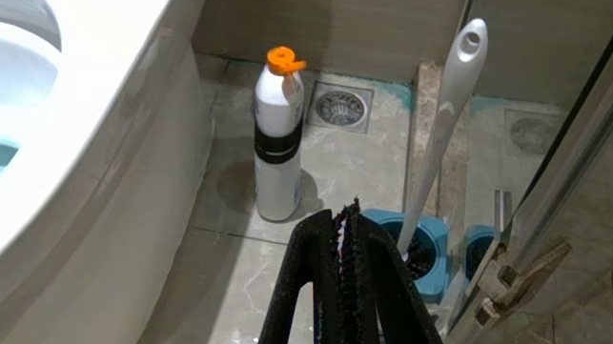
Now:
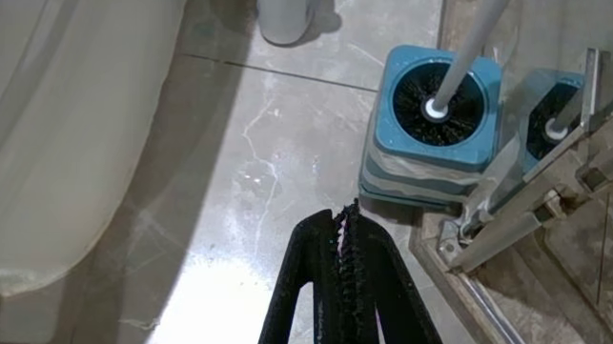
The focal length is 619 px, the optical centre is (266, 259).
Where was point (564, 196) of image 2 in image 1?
[496, 301]
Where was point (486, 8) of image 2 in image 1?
[424, 171]
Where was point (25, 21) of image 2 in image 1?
[100, 166]
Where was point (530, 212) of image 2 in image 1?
[474, 318]
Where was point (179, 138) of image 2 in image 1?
[189, 292]
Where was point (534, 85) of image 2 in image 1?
[468, 229]
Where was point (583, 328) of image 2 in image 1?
out of view
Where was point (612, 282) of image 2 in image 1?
out of view
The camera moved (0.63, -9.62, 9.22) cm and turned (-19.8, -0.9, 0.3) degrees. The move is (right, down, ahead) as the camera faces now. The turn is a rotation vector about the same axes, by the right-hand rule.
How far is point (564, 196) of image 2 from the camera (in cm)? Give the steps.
Same point in image 1: (496, 301)
Lens distortion: small
Corrected for the turn = (496, 301) rotated by (19.8, 0.9, -0.3) degrees = (516, 81)
Parallax in y = 81 - 196 = -115 px
Pixels from centre = 81 - 259 = -178 px
Depth = (focal length * move down - pixels from centre * move ahead) / parallax = (619 * (-9.62) - (-178) * 9.22) / (-115) = (-5954.78 - (-1641.16)) / (-115) = -4313.62 / (-115) = 37.5 cm
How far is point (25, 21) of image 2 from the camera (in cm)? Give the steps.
Same point in image 1: (100, 166)
Lens distortion: small
Corrected for the turn = (100, 166) rotated by (19.8, 0.9, -0.3) degrees = (90, -73)
Parallax in y = -73 - 21 = -94 px
Pixels from centre = -73 - 259 = -332 px
Depth = (focal length * move down - pixels from centre * move ahead) / parallax = (619 * (-9.62) - (-332) * 9.22) / (-94) = (-5954.78 - (-3061.04)) / (-94) = -2893.74 / (-94) = 30.8 cm
